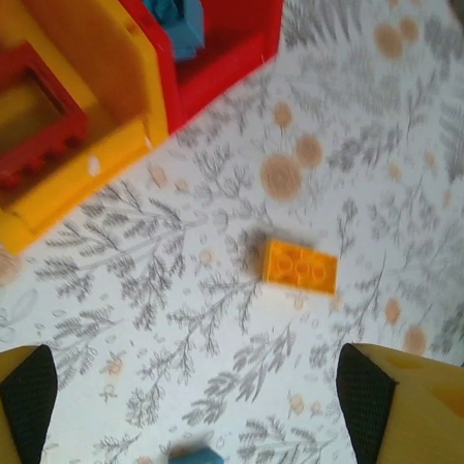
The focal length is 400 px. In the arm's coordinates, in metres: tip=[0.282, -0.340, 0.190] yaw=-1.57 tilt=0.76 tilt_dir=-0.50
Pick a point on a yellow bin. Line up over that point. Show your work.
Yellow bin: at (59, 9)
Spot straight below the gripper: (78, 323)
Gap right in the picture ≈ -0.025 m
Gap up in the picture ≈ 0.182 m
Picture right, in the arm's axes = (cos(yaw), sin(yaw)) = (cos(-1.57), sin(-1.57)) = (0.001, -1.000)
Picture up, in the arm's axes = (-sin(yaw), cos(yaw)) = (1.000, 0.001)
Move = gap right * picture right + gap up * picture up = -0.025 * (0.001, -1.000) + 0.182 * (1.000, 0.001) = (0.182, 0.025) m
Goal = tip + move = (0.282, -0.340) + (0.182, 0.025) = (0.464, -0.315) m
Length of the move = sqrt(0.182^2 + 0.025^2) = 0.184 m
Lined up before the move (within 0.02 m)? 0.184 >= 0.02, so no
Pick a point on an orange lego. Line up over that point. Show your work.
Orange lego: at (296, 267)
Spot straight below the gripper: (78, 323)
Gap right in the picture ≈ 0.154 m
Gap up in the picture ≈ 0.036 m
Picture right, in the arm's axes = (cos(yaw), sin(yaw)) = (cos(-1.57), sin(-1.57)) = (0.001, -1.000)
Picture up, in the arm's axes = (-sin(yaw), cos(yaw)) = (1.000, 0.001)
Move = gap right * picture right + gap up * picture up = 0.154 * (0.001, -1.000) + 0.036 * (1.000, 0.001) = (0.036, -0.154) m
Goal = tip + move = (0.282, -0.340) + (0.036, -0.154) = (0.318, -0.494) m
Length of the move = sqrt(0.036^2 + (-0.154)^2) = 0.158 m
Lined up before the move (within 0.02 m)? 0.158 >= 0.02, so no
